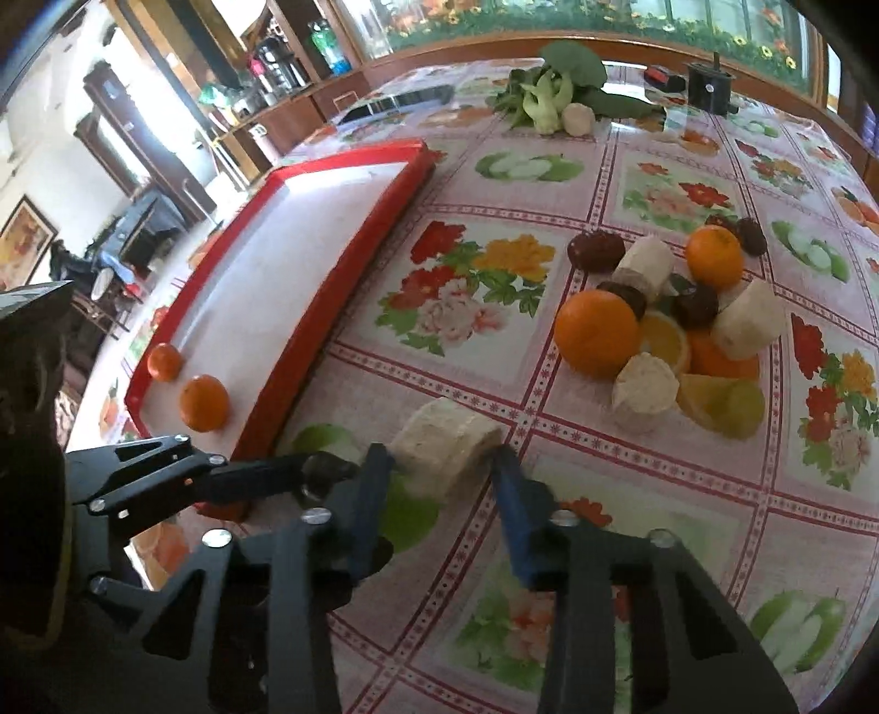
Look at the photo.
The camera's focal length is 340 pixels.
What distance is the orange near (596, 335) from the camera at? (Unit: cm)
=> 11.6cm
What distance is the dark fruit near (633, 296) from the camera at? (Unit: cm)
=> 13.2cm
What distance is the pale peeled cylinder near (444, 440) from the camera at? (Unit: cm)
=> 10.9cm
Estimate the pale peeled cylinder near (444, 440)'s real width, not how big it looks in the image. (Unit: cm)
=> 3.3cm
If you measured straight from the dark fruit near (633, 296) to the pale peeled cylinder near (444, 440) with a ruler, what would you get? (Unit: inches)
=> 4.1in
